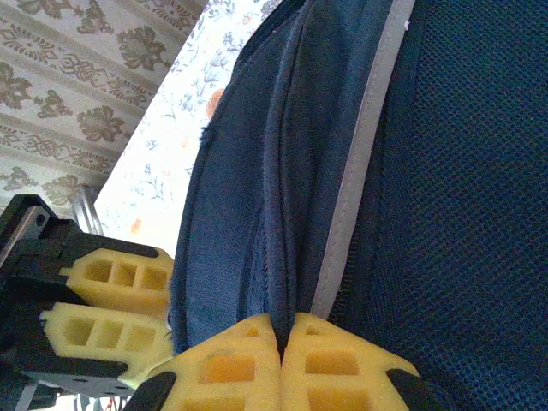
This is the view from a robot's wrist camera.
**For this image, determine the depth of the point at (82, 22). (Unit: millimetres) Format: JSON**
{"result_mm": 450}

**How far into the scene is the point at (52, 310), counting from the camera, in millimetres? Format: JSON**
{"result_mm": 129}

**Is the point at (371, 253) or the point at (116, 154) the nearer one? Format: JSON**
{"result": "point at (371, 253)"}

